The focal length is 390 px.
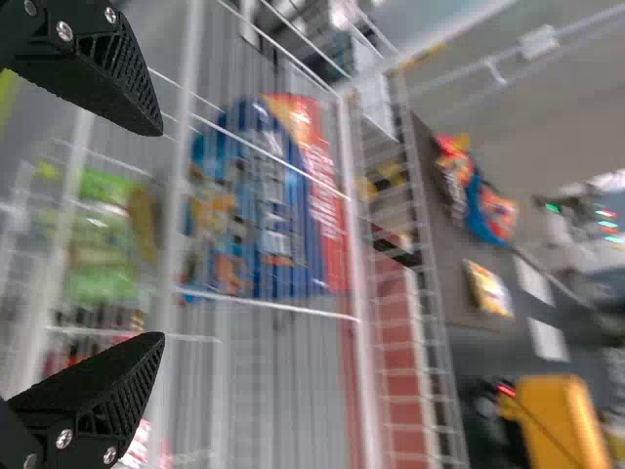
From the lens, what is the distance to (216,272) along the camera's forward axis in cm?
46.2

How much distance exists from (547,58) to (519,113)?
0.220 metres

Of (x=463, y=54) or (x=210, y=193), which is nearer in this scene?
(x=210, y=193)

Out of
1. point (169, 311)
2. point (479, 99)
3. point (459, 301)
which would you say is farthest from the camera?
point (479, 99)

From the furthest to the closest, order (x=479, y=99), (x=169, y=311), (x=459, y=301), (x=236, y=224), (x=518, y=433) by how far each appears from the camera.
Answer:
(x=518, y=433) → (x=479, y=99) → (x=459, y=301) → (x=236, y=224) → (x=169, y=311)

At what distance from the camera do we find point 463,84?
5.419 ft

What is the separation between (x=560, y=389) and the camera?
105.55 inches

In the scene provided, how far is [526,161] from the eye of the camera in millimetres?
1819

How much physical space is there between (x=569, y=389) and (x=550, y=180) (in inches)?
64.55

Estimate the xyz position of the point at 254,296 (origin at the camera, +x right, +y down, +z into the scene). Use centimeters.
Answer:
(-7.3, 7.5, 45.0)

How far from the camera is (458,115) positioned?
1711 mm

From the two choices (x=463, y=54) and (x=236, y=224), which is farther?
(x=463, y=54)

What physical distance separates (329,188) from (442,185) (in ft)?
3.190

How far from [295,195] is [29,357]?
0.346m

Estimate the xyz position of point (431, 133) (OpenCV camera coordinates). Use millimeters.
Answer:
(438, -380, 1474)

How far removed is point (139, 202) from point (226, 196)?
0.477ft

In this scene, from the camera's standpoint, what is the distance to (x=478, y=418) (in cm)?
300.2

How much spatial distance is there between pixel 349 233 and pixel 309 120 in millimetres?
160

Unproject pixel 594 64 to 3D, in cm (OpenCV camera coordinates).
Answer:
(102.4, -62.0, 140.8)

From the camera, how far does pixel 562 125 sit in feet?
5.190

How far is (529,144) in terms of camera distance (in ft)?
5.552

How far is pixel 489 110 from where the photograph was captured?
1642 mm

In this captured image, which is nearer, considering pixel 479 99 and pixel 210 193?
pixel 210 193
